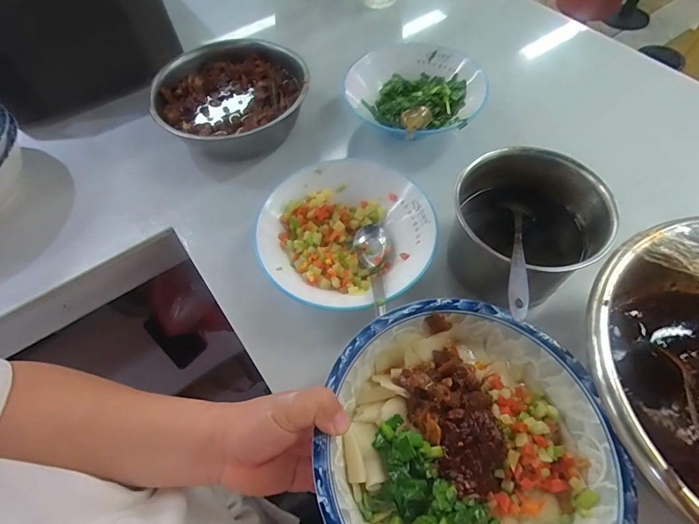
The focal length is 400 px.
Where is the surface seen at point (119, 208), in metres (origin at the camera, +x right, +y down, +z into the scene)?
(-0.313, -0.072, 0.536)

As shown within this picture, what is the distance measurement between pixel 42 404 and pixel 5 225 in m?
0.370

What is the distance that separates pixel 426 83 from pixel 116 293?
554mm

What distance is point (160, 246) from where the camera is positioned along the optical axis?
0.537 metres

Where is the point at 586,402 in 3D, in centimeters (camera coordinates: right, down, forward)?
(19.1, 11.3, 31.9)

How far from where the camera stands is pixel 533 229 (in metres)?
0.452

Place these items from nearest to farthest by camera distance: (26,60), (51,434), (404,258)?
(51,434), (404,258), (26,60)

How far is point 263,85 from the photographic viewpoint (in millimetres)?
572

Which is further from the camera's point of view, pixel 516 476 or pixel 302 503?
pixel 302 503

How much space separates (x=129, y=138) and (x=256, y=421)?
1.667ft

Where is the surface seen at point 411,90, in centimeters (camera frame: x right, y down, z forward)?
(9.2, -25.5, 58.7)

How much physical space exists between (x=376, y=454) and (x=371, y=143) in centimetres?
42.2

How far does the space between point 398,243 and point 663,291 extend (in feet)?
0.928

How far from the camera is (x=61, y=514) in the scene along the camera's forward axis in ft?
0.867

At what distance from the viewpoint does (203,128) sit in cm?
53.9

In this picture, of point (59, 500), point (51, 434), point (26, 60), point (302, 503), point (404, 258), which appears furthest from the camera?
point (302, 503)

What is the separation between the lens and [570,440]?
1.061 ft

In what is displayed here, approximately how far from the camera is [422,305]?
0.351 metres

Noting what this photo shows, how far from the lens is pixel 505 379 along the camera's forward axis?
349 millimetres

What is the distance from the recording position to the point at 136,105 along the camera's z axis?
636 millimetres

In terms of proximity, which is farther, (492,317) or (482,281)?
(482,281)

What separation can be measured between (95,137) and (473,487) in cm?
68.0

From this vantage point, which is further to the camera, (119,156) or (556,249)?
(119,156)
